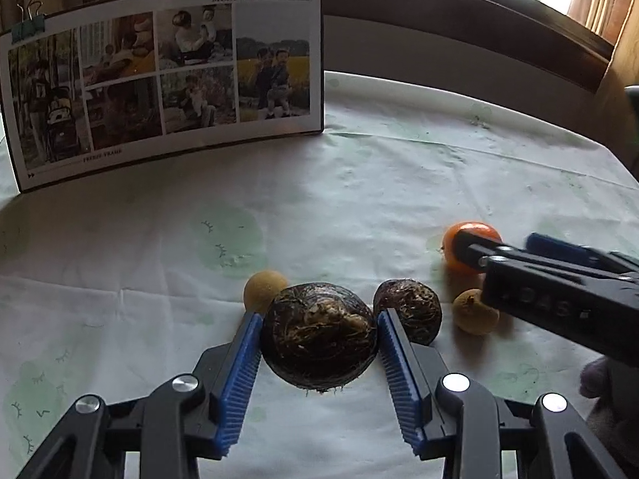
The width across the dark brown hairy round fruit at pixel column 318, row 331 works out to 39mm.
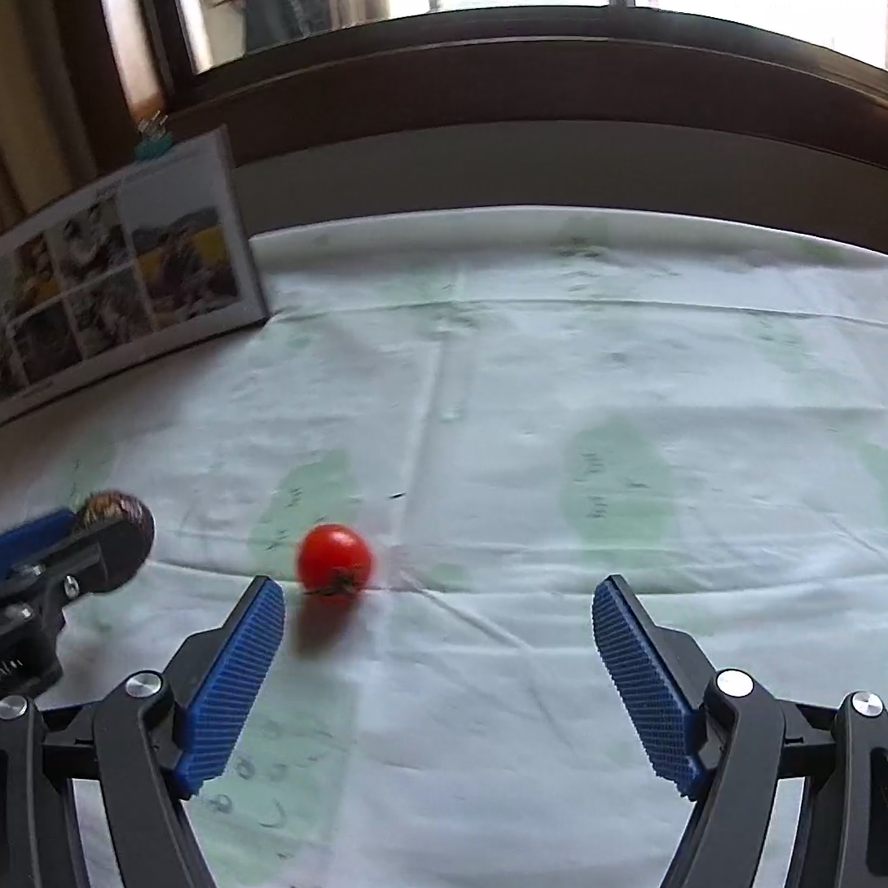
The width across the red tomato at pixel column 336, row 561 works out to 25mm.
